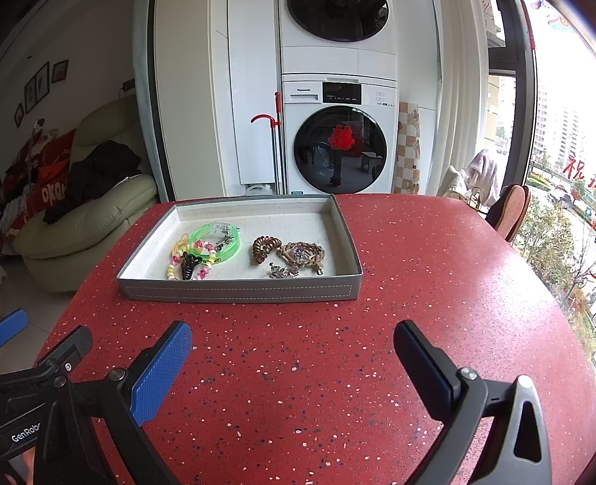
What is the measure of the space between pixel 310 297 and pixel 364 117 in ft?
3.702

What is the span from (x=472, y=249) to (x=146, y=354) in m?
0.428

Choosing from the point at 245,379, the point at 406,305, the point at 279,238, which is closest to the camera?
the point at 245,379

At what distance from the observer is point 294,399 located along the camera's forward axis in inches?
6.32

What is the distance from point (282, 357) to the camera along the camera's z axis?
19.6 cm

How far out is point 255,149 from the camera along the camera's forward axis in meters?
1.215

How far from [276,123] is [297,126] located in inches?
8.53

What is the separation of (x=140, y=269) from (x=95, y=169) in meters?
1.064

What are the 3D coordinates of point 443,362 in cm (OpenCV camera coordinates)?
(5.1, 4.0, 6.4)

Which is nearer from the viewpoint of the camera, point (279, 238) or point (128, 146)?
point (279, 238)

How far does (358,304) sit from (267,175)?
1.169 m

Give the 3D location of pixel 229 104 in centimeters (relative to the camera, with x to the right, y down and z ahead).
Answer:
(-34.2, -70.2, 104.2)

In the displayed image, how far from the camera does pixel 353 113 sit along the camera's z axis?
1.065 meters

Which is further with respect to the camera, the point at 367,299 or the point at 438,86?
the point at 438,86

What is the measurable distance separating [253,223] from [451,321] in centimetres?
32.2

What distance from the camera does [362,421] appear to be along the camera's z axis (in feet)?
0.464

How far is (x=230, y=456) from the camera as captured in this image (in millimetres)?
117

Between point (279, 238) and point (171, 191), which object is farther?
point (171, 191)

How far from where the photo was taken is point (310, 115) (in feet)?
3.534

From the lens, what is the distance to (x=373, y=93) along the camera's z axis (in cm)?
99.6

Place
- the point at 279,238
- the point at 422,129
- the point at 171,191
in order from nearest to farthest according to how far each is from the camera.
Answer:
1. the point at 279,238
2. the point at 171,191
3. the point at 422,129

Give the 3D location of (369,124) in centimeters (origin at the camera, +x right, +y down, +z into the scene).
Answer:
(36.6, -60.9, 109.4)

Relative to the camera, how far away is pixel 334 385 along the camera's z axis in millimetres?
171
